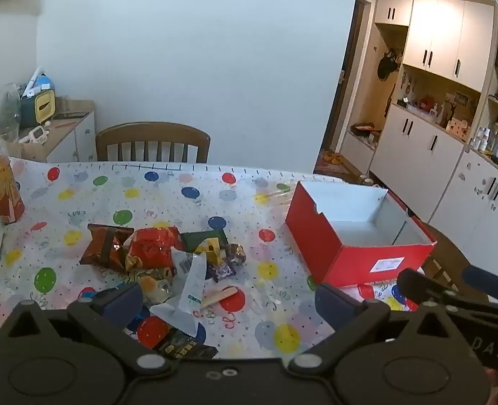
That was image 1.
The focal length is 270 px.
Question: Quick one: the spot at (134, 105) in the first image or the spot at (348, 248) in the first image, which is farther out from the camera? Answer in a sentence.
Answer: That's the spot at (134, 105) in the first image.

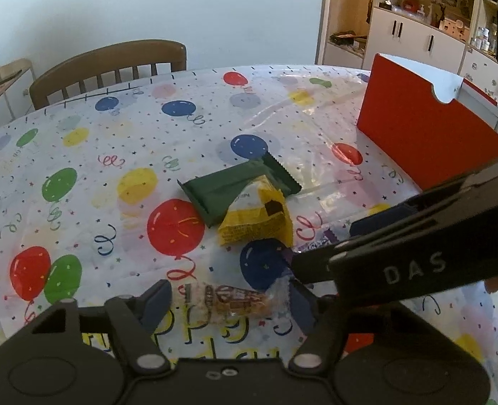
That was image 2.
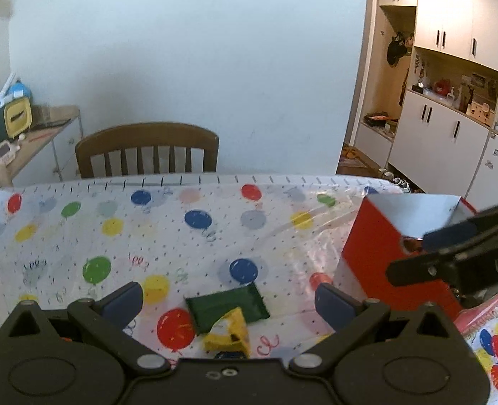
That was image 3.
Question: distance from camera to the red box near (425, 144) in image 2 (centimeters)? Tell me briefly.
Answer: 22.7 centimetres.

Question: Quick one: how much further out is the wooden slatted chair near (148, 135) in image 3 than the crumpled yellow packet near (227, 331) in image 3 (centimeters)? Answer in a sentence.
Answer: That's about 51.4 centimetres.

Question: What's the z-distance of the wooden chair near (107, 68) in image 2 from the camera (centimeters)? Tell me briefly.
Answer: Close to 57.8 centimetres.

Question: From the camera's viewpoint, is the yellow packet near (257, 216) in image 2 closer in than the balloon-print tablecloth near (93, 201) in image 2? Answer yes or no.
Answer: yes

